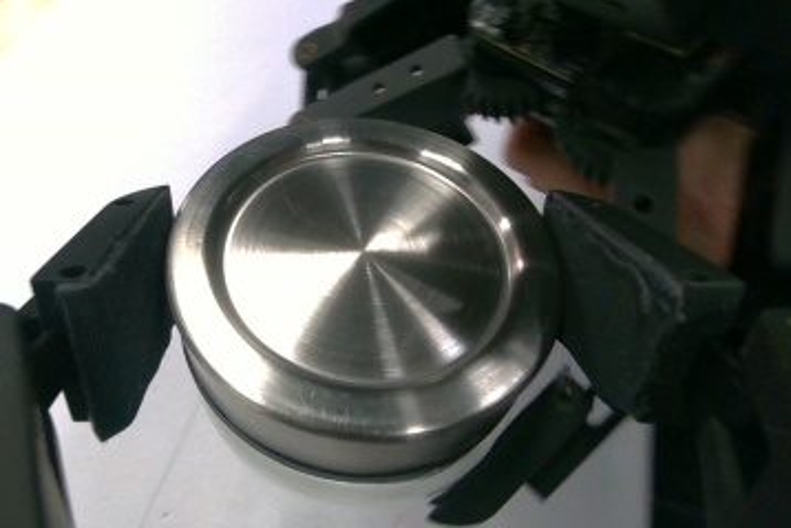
Input: Set the gripper width for the brushed steel lid at pixel column 363, row 272: how wide is it? Tell me briefly.
Output: It measures about 6.8 cm.
Input: What's the depth to the brushed steel lid at pixel column 363, row 272? Tell me briefly.
Output: The depth is 8.7 cm.
